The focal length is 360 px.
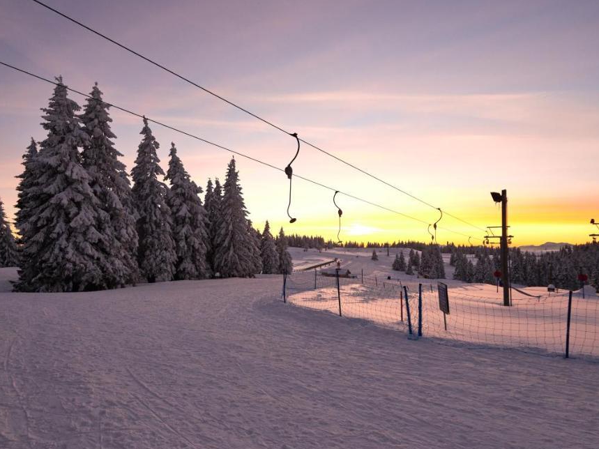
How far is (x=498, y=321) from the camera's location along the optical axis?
17.5 m

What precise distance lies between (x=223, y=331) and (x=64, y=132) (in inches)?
769

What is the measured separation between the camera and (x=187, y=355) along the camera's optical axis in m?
8.71

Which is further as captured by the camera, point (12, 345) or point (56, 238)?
point (56, 238)

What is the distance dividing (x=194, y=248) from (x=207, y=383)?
29.5 meters

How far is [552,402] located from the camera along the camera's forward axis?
675cm

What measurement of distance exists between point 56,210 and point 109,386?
20.0 meters

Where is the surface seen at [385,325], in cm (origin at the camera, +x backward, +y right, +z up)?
(-1365, 308, -376)

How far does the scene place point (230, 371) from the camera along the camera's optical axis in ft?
25.3

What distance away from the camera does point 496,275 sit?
29382mm

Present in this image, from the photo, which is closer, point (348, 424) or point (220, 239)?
point (348, 424)

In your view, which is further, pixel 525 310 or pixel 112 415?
pixel 525 310

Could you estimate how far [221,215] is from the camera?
4005 centimetres

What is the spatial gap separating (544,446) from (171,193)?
34.5 meters

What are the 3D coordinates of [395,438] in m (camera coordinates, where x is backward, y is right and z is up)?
(-5.11, 1.29, -3.00)

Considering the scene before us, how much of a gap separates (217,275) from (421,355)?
31469 millimetres

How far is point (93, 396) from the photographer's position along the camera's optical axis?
5.91 m

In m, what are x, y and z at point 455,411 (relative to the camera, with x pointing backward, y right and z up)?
(-6.16, 2.50, -3.10)

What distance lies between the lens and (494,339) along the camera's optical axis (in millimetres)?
12410

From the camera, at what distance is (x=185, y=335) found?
423 inches

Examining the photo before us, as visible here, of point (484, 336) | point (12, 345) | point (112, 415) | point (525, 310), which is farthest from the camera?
point (525, 310)

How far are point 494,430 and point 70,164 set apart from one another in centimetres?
2512

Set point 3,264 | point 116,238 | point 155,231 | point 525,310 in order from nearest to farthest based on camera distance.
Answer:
1. point 525,310
2. point 116,238
3. point 155,231
4. point 3,264
